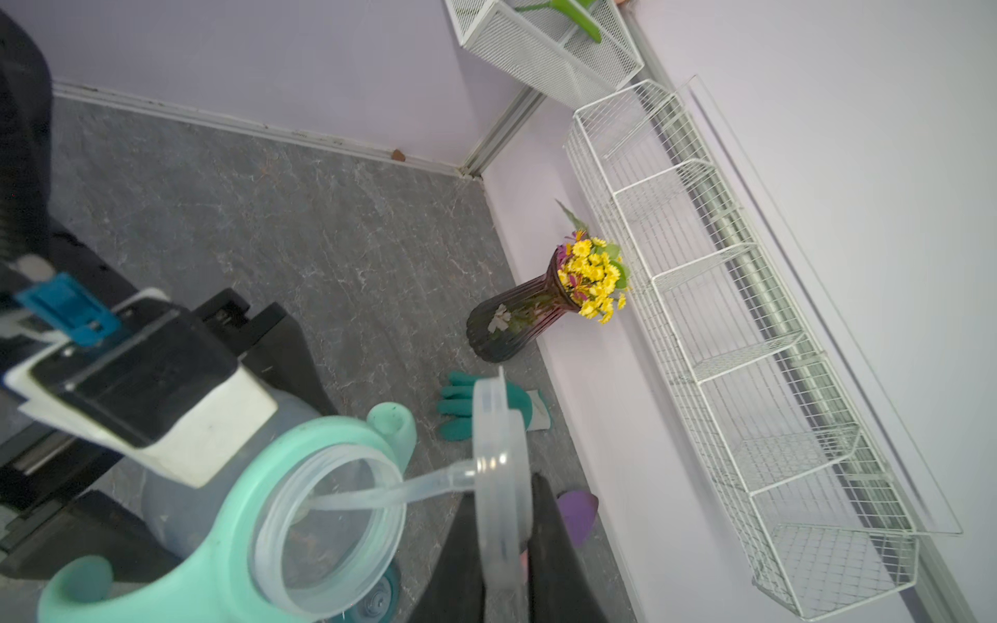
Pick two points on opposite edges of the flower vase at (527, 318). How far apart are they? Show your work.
Real size ≈ 7.8 cm
Edges: (508, 291), (538, 335)
Size in the image = √((538 − 508)² + (335 − 291)²) = 53 px
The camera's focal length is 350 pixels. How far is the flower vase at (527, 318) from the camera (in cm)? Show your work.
Depth = focal length × real size / size in the image = 350 × 7.8 / 53 = 51.5 cm
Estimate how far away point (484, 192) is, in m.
0.784
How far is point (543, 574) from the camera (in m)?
0.063
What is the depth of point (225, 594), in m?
0.104
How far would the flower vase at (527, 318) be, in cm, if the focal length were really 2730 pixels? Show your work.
Depth = focal length × real size / size in the image = 2730 × 7.8 / 53 = 401.8 cm
